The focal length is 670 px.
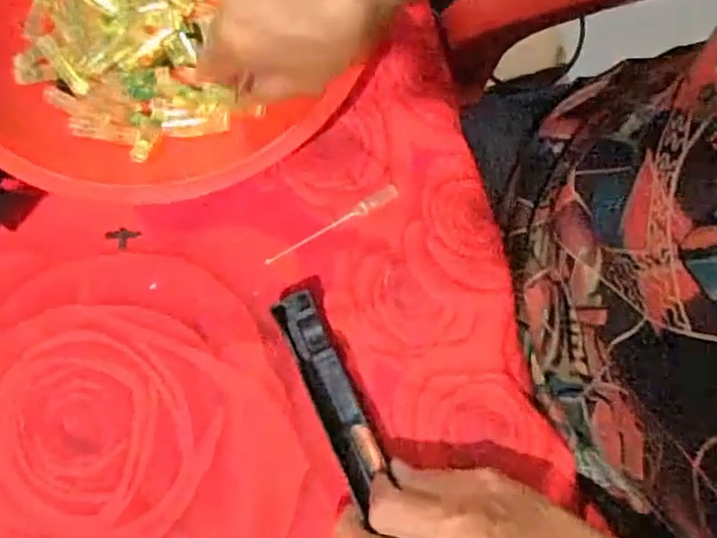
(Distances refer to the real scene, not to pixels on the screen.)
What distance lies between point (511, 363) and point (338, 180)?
148mm

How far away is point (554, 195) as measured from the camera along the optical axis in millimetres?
399

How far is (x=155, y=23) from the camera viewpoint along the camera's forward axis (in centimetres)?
40.7

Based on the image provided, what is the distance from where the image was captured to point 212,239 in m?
0.410

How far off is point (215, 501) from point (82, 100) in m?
0.244

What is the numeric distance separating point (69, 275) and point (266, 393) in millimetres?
139

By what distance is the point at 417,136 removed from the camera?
1.362ft

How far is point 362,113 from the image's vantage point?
0.410 m

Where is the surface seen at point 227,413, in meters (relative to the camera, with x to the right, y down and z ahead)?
(-0.074, 0.078, 0.397)

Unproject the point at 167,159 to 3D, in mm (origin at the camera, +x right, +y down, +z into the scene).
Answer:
(-111, -67, 391)

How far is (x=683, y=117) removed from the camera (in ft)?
0.840

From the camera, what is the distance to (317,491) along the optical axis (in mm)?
387

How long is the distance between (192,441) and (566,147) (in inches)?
11.25

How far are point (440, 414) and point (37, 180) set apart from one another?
9.81 inches

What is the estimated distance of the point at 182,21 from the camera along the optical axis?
40.9 cm

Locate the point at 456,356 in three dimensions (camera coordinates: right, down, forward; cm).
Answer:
(5.7, 4.7, 39.3)

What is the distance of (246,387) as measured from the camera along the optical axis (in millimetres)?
398

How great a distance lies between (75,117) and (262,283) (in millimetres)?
149
